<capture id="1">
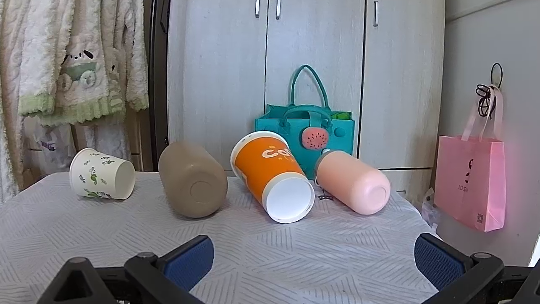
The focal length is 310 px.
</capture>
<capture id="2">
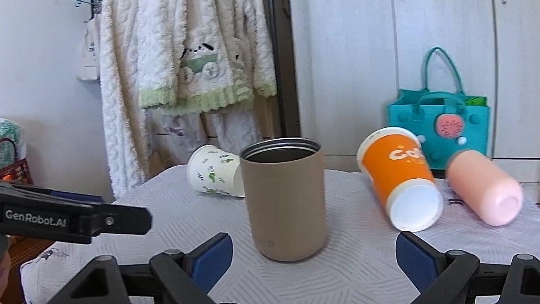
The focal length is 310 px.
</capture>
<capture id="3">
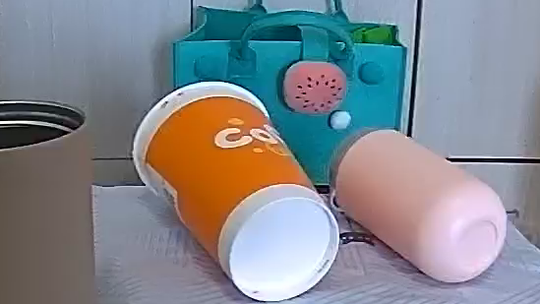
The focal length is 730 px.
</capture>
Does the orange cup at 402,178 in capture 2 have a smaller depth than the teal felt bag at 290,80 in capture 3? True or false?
true

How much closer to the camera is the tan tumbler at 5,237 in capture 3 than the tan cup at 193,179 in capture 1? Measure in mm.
63 millimetres

